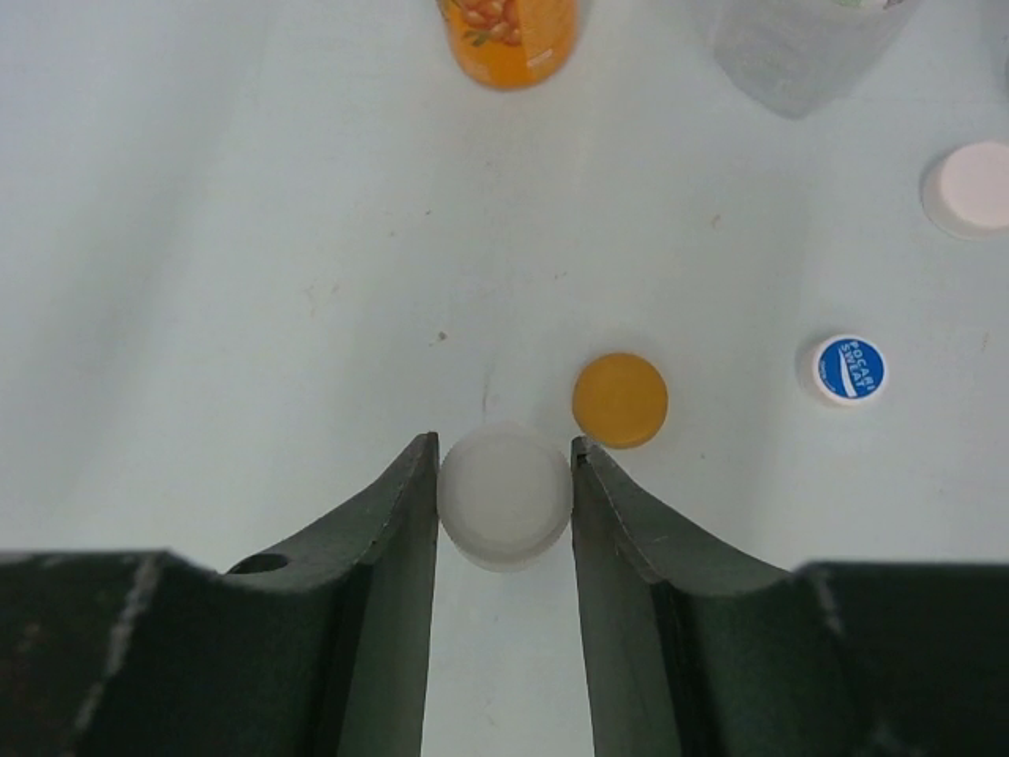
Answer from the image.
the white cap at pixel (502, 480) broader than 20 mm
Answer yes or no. Yes.
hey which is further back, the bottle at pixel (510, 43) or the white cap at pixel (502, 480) The bottle.
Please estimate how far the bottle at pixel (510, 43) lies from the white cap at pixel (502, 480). Roughly 8.4 in.
